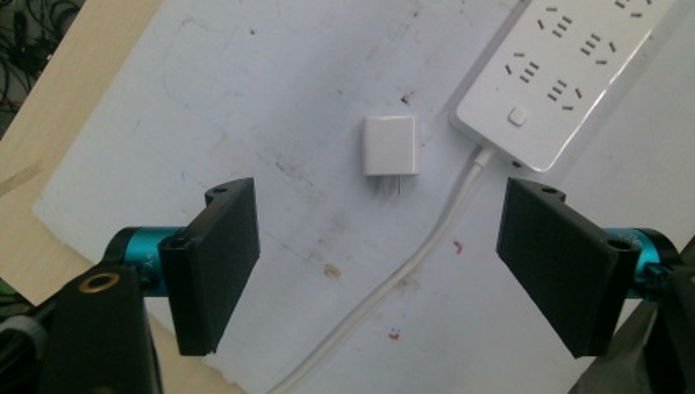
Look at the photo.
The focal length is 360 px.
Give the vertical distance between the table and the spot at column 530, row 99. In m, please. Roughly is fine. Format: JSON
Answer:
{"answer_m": 0.03}
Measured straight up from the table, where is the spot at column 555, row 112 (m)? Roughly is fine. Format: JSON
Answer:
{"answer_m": 0.03}
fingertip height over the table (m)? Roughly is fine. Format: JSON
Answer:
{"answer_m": 0.20}
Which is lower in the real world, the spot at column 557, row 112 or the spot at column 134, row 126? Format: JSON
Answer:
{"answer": "spot at column 134, row 126"}
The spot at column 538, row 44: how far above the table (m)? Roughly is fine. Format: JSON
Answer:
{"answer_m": 0.03}
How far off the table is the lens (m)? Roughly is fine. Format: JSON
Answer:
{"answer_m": 0.32}
